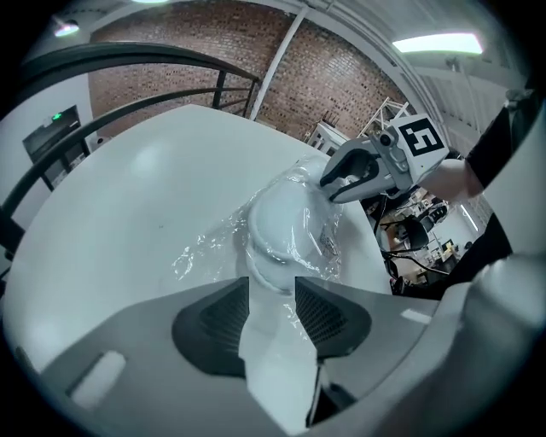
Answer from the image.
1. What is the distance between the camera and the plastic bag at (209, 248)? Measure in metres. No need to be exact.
0.13
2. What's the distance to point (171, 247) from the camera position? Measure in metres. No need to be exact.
0.11
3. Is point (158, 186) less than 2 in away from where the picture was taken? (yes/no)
no
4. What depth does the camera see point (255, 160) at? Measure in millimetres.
259
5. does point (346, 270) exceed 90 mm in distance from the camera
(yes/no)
yes
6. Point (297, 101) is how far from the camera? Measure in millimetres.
1809
